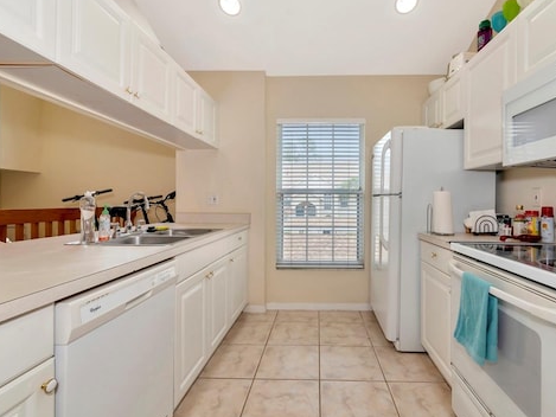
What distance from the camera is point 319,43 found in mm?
2670

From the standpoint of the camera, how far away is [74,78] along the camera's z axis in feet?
4.60

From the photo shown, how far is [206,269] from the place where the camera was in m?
1.97

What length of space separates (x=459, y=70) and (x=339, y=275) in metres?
2.16

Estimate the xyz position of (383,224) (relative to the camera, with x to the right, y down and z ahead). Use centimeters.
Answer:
(90, 13, 236)

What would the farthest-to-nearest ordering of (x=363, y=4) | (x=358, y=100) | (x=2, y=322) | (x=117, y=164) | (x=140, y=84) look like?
(x=117, y=164)
(x=358, y=100)
(x=363, y=4)
(x=140, y=84)
(x=2, y=322)

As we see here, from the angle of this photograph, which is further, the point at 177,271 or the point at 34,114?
the point at 34,114

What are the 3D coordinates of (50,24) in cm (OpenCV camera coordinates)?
(-88, -73, 122)

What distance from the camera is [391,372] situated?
75.4 inches

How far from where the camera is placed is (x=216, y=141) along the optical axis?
3.03 m

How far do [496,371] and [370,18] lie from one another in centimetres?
265

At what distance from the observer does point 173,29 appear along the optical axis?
2.65 meters

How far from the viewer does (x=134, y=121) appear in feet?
6.83

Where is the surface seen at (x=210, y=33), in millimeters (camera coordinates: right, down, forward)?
(-593, -1585, 2659)

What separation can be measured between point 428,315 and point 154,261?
5.75 ft

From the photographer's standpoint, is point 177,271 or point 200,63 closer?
point 177,271

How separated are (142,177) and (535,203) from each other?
154 inches

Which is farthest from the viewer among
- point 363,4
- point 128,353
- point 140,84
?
point 363,4

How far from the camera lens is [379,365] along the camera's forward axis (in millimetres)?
2006

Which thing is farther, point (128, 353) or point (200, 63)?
point (200, 63)

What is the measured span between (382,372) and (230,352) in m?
1.11

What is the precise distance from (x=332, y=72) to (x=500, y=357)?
2773 mm

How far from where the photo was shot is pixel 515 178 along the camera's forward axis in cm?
192
